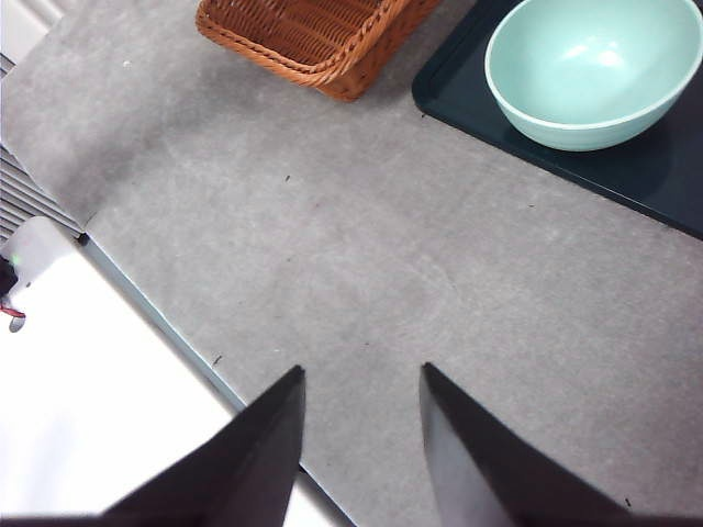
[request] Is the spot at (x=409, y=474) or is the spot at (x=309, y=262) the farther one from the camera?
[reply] spot at (x=309, y=262)
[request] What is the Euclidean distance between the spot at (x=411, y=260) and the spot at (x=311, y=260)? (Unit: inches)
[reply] 3.1
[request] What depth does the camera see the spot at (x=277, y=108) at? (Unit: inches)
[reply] 17.8
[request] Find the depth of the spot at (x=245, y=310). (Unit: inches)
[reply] 14.9
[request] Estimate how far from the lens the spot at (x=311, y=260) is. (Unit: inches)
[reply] 14.8
